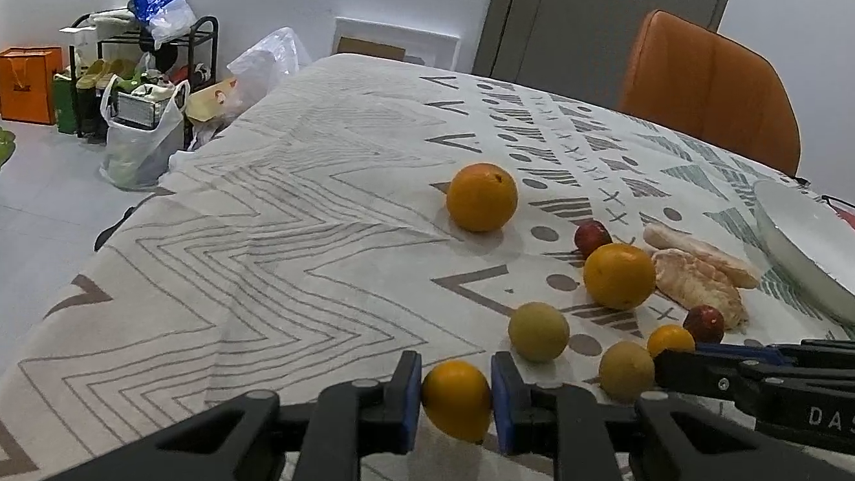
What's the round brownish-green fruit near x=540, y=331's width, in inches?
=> 1.0
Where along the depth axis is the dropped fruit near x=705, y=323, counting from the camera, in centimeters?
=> 23.5
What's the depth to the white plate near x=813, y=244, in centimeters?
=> 39.9
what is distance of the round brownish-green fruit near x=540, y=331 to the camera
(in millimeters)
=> 205
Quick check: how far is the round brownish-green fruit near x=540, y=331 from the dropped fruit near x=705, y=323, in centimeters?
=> 10.3
